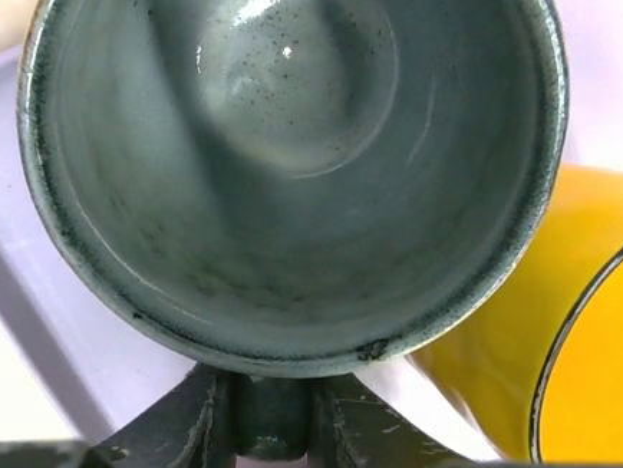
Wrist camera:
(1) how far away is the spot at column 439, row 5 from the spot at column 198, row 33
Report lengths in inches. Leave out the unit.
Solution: 1.9
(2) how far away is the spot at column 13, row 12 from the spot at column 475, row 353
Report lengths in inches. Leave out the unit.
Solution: 5.9
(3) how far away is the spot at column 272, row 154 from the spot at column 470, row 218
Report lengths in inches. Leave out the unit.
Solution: 1.9
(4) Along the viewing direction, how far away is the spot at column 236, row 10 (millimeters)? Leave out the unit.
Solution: 117
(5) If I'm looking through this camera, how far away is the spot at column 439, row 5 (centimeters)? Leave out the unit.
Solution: 10.5
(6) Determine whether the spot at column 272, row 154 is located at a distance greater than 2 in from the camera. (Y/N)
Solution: Y
